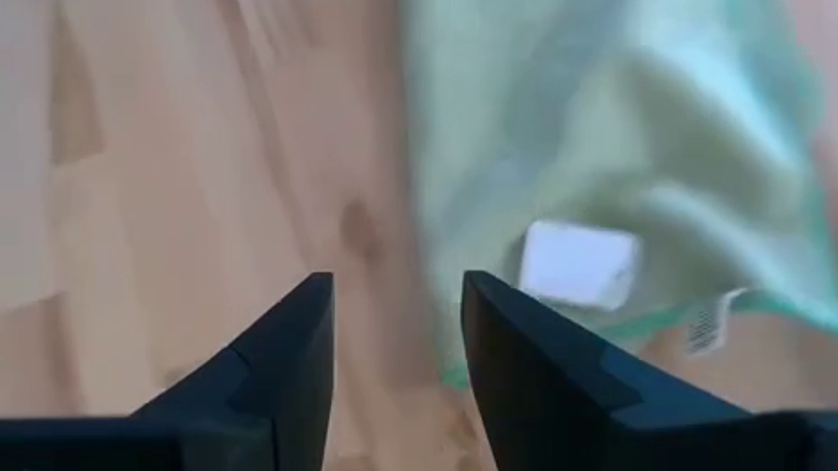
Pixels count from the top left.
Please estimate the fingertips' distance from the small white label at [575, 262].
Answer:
Around 18.2 centimeters to the small white label at [575, 262].
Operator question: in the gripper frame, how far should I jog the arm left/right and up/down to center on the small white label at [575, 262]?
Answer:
The in-plane displacement from the gripper axis to the small white label at [575, 262] amounts to 9.3 centimeters to the right and 6.6 centimeters down.
